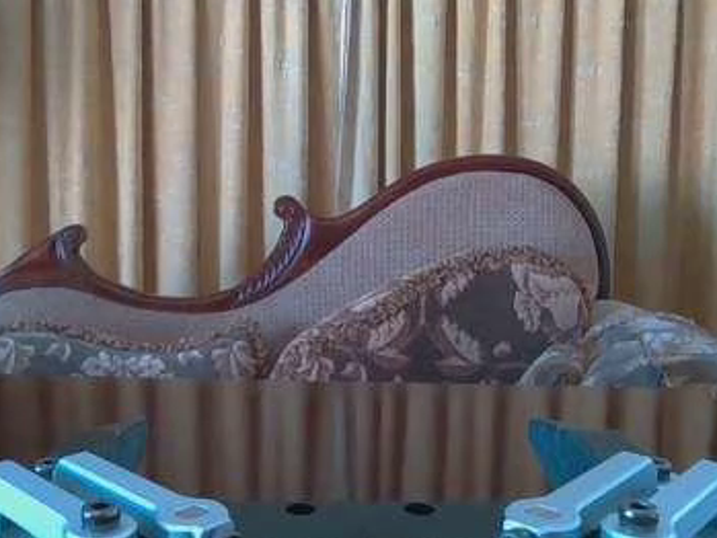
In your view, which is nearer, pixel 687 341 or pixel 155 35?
pixel 687 341

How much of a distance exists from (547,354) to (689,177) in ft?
4.200

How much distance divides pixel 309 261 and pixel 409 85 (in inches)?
31.95

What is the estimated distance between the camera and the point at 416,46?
2.530 metres

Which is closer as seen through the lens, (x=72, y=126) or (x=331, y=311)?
(x=331, y=311)

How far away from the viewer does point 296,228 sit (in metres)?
2.055

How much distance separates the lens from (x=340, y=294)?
6.505 feet

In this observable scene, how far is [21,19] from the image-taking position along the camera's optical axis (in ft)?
8.077

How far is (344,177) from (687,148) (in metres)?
1.093

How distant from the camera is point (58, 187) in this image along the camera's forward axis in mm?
2541

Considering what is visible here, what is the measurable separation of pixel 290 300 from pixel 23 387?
4.008ft

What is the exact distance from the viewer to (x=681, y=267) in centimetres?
263.1

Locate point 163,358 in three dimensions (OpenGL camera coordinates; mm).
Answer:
(-447, -204, -1820)

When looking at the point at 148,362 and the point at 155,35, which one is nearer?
the point at 148,362

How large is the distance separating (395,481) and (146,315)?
1.495 meters

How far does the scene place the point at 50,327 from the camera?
1827mm

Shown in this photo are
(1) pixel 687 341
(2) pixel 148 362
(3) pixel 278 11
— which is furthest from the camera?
(3) pixel 278 11

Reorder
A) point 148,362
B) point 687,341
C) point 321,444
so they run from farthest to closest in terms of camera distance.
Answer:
point 148,362 > point 687,341 > point 321,444

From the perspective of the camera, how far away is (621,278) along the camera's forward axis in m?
2.624

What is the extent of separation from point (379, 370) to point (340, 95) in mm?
1073

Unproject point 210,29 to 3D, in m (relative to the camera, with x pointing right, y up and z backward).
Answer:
(-0.466, 0.754, -2.484)

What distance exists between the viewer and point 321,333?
5.916 ft

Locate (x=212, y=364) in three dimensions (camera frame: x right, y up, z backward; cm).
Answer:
(-33.2, -21.6, -181.6)
